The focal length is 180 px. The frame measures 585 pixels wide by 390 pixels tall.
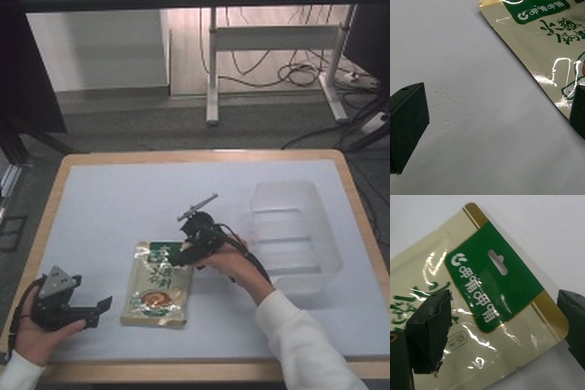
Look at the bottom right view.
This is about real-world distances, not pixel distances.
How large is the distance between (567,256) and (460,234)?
8.5 centimetres

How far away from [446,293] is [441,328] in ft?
0.071

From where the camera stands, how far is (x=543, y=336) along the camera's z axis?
0.325 ft

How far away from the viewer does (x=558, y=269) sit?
0.125 metres

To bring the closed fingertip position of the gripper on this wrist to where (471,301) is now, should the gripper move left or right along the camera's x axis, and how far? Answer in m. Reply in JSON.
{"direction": "left", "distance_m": 0.021}

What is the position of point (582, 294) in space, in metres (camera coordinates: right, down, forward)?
(0.063, 0.001, 0.116)

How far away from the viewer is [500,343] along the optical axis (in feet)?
0.354

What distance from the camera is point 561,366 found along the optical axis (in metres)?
0.106

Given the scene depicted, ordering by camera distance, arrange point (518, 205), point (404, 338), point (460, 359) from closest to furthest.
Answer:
point (404, 338) < point (460, 359) < point (518, 205)

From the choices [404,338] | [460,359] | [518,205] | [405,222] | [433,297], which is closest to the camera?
[404,338]

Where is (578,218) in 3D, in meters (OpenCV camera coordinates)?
(0.070, -0.057, 0.133)

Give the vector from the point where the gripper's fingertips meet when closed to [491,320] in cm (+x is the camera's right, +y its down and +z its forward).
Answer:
(-0.7, 1.2, 0.2)

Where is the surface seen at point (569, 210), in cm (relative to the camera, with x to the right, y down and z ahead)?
(6.5, -6.5, 13.7)

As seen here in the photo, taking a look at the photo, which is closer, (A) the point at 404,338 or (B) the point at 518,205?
(A) the point at 404,338

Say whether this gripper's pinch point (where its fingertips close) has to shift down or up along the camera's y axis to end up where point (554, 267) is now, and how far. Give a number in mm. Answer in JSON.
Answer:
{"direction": "up", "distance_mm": 24}

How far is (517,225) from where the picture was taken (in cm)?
14.3

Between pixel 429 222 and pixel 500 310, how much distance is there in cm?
11.1

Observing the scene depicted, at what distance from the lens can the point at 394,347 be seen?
60mm

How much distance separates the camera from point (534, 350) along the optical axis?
0.327 feet

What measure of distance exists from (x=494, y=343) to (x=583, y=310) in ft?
0.183

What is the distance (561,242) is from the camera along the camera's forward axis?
0.427ft

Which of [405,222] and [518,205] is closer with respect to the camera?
[518,205]

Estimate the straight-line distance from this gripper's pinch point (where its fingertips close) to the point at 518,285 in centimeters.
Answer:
1.5

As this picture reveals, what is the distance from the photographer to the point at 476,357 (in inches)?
4.30

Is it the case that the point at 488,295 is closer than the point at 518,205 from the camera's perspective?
Yes
